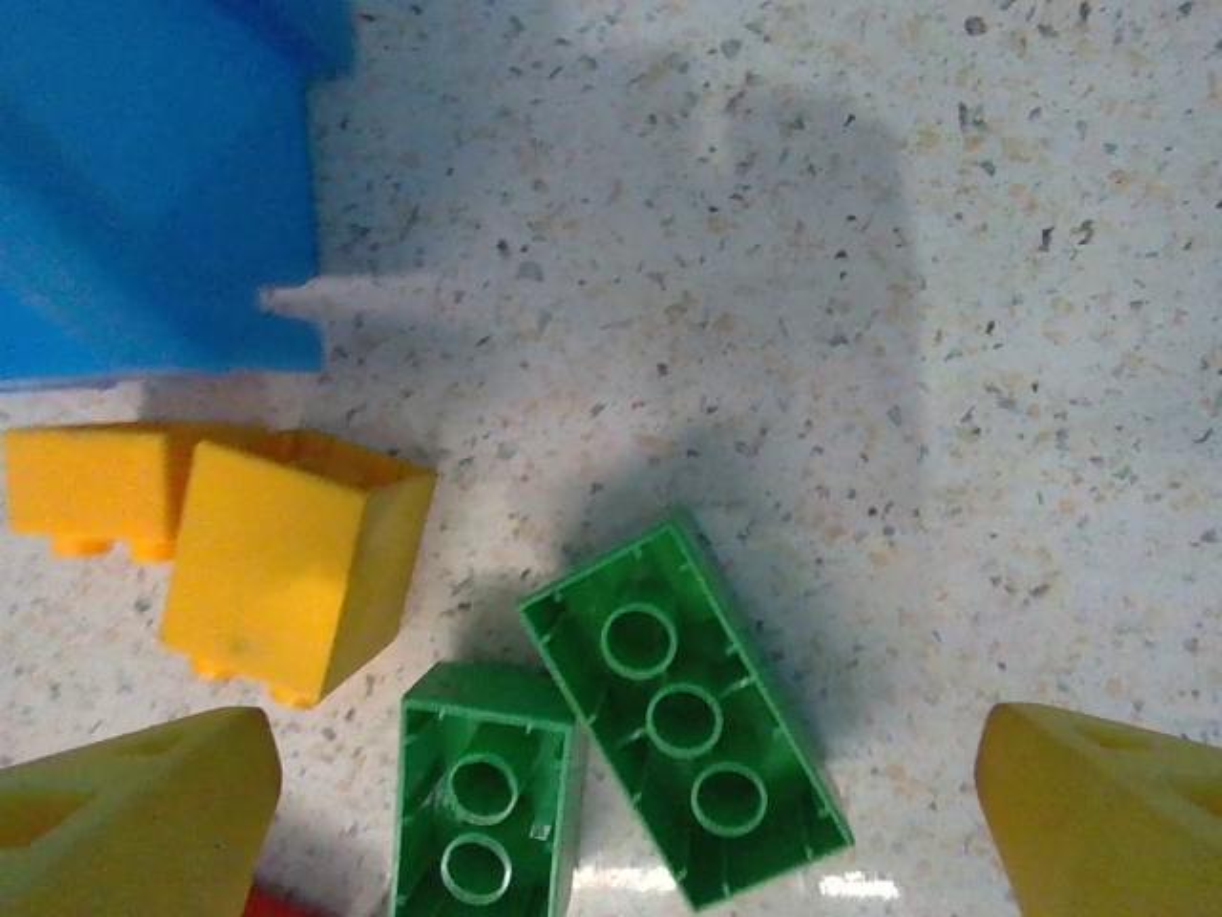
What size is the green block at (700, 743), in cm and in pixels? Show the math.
Actual size ≈ 6.3 cm
Edges: (602, 560), (773, 878)
Apparent size = sqrt((773 - 602)^2 + (878 - 560)^2) = 361 px
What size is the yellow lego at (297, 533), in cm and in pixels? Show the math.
Actual size ≈ 4.9 cm
Edges: (261, 678), (323, 435)
Apparent size = sqrt((323 - 261)^2 + (678 - 435)^2) = 251 px
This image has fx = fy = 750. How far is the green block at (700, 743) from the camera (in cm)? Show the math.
Distance from the camera = focal length * actual size / apparent size = 750 * 6.3 / 361 = 13.1 cm
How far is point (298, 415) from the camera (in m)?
0.15
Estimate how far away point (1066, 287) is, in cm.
13.3
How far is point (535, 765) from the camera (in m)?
0.14
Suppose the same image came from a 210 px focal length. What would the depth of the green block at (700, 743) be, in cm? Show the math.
Distance from the camera = focal length * actual size / apparent size = 210 * 6.3 / 361 = 3.7 cm
